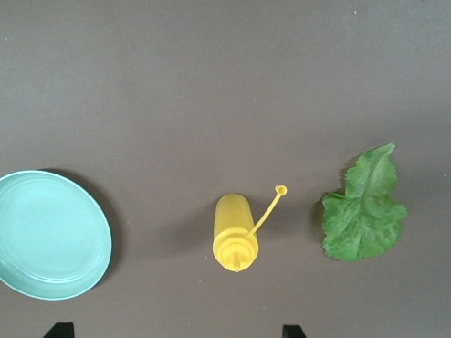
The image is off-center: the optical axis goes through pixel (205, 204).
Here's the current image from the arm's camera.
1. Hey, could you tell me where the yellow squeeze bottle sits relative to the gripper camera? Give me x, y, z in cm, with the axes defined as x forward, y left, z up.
(36.3, -3.1, -2.9)
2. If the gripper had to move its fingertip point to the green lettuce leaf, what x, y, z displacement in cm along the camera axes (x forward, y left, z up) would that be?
(32.0, -22.9, 4.3)
